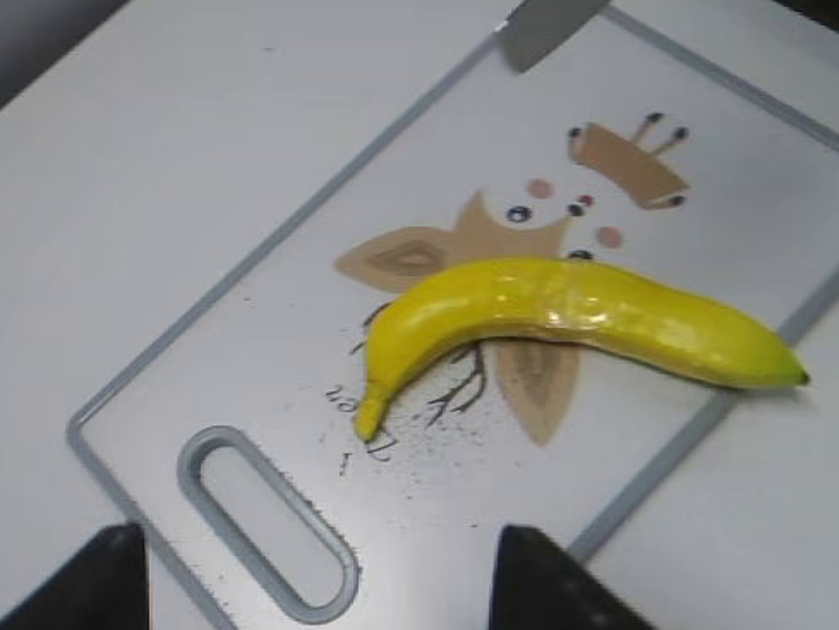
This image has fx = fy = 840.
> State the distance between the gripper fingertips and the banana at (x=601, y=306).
Approximately 28.1 centimeters.
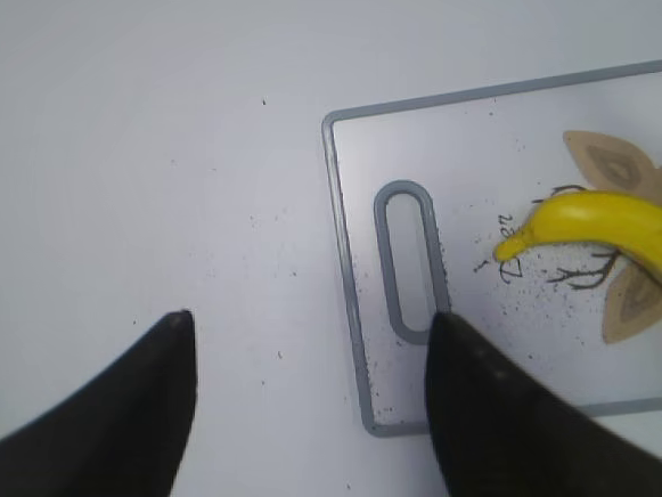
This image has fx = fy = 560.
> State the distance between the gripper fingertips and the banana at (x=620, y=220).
Approximately 28.4 centimeters.
